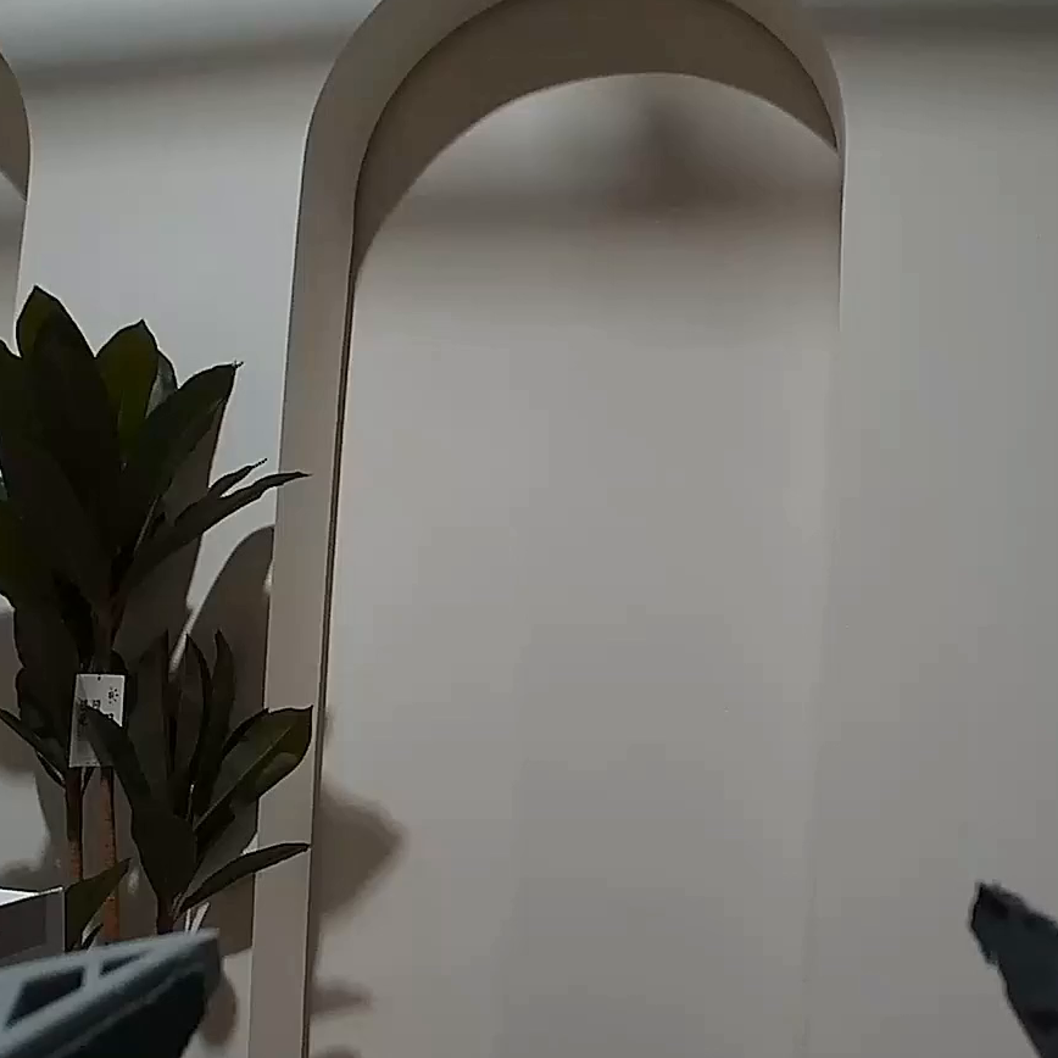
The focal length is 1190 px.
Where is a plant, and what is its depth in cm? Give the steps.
Pixel: (198, 762)
Edge pixels: (127, 797), (310, 735)
Span in the image = √((310 − 127)² + (797 − 735)²) = 193 px
Physical span ≈ 26.5 cm
Distance from the camera = focal length × physical span ÷ span in the image = 1190 × 26.5 ÷ 193 = 163.4 cm
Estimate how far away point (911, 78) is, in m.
1.57
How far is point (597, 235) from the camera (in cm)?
184.0
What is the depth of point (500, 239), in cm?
187.4
